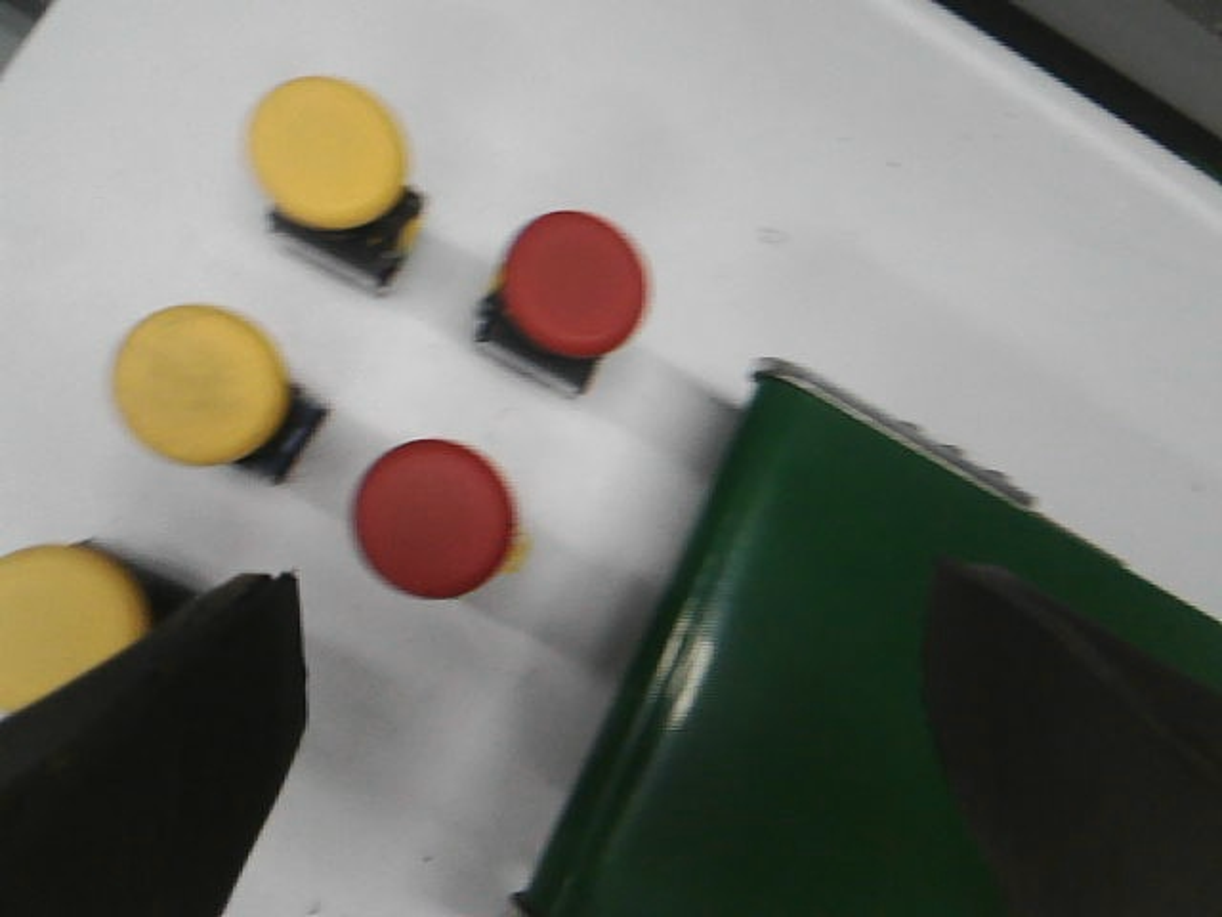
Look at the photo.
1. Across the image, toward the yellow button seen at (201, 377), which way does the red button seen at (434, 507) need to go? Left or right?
left
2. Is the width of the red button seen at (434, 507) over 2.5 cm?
Yes
